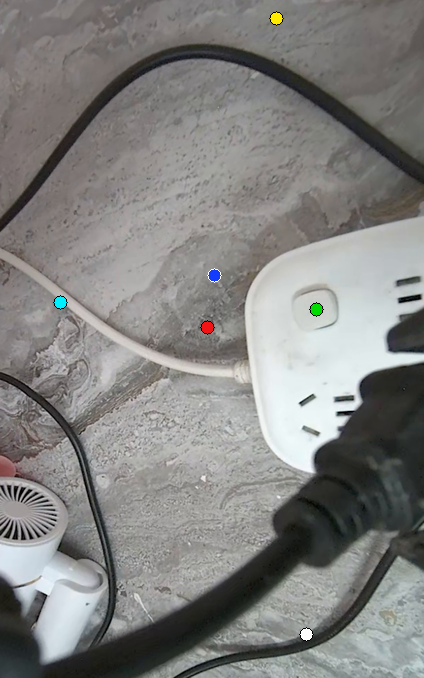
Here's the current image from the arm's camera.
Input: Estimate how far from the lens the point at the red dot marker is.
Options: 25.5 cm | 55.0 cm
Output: 25.5 cm
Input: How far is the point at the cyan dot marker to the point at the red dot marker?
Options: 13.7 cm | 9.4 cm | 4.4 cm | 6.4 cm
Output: 9.4 cm
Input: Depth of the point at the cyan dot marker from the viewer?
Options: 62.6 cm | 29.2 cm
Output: 29.2 cm
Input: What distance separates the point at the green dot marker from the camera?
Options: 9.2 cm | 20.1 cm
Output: 20.1 cm
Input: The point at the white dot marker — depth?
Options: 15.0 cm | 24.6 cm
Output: 24.6 cm
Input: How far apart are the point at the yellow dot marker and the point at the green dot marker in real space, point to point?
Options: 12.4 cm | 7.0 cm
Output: 12.4 cm
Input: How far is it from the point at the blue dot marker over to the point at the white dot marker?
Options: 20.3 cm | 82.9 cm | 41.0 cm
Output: 20.3 cm
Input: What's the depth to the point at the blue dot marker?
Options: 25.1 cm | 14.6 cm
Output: 25.1 cm
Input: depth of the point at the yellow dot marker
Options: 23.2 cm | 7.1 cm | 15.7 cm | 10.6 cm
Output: 23.2 cm
